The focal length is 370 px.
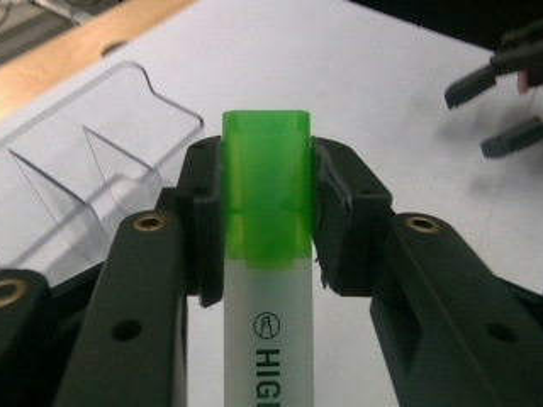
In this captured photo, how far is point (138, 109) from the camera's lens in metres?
0.228

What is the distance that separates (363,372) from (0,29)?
6.662 feet

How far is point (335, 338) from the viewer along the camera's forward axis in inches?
9.21

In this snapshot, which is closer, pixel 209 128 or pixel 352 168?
pixel 352 168

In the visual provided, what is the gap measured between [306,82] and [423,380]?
1.172ft

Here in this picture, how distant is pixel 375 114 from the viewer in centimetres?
36.7

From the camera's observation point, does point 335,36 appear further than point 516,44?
Yes

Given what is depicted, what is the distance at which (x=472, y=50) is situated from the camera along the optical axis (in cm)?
45.7

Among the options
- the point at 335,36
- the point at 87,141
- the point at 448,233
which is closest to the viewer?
the point at 448,233

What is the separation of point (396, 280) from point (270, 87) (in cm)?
32.6

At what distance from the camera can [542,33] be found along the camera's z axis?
311 millimetres

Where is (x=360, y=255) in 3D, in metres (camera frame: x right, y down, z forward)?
(0.020, 0.012, 0.086)

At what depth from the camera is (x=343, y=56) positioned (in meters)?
0.421

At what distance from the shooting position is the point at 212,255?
0.083 metres

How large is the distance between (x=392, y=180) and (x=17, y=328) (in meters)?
0.303

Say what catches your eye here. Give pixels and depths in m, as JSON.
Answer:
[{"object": "highlighter", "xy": [267, 255], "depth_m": 0.093}]

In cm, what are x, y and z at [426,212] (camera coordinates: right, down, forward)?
(12.2, 0.7, 30.2)

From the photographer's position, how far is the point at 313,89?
0.381m
